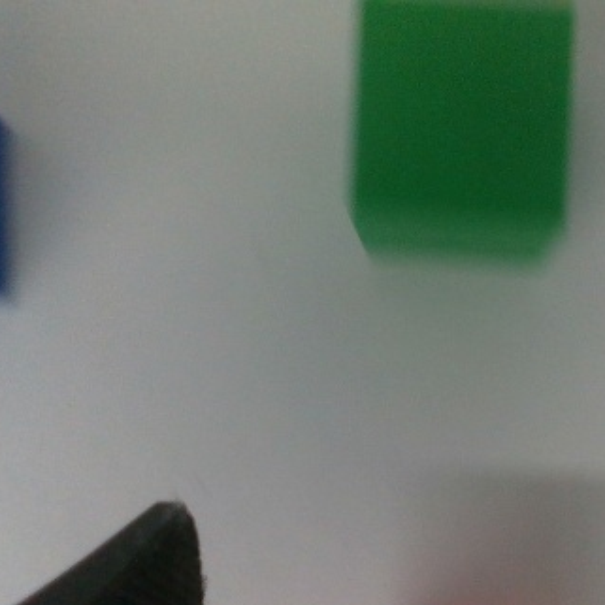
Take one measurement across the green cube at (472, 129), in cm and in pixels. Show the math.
Real size: about 4.9 cm
Edges: (354, 124), (570, 134)
Size in the image = sqrt((570 - 354)^2 + (134 - 124)^2) = 216 px
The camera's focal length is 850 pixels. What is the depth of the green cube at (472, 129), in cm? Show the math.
Depth = focal length * real size / size in the image = 850 * 4.9 / 216 = 19.3 cm
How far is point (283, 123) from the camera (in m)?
0.25
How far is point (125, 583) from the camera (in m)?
0.09
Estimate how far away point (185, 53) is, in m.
0.25
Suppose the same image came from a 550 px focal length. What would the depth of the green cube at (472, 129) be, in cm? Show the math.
Depth = focal length * real size / size in the image = 550 * 4.9 / 216 = 12.5 cm
